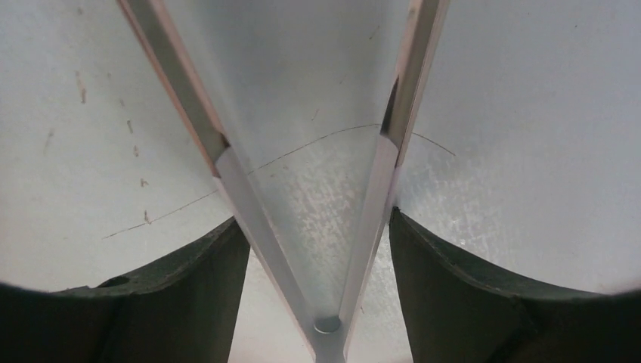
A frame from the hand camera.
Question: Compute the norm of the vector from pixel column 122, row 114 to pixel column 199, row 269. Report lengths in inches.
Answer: roughly 2.9 in

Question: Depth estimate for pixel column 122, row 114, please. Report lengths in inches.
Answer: roughly 4.8 in

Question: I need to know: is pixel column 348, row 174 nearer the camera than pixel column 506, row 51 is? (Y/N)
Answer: N

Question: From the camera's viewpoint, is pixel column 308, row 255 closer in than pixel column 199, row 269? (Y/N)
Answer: N

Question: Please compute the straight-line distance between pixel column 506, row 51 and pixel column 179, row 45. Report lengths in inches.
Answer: roughly 4.3 in

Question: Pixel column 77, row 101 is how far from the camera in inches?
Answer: roughly 4.7 in

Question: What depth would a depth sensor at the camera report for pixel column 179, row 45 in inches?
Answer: roughly 4.2 in

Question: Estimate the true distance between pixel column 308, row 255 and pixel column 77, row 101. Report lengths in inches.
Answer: roughly 4.6 in

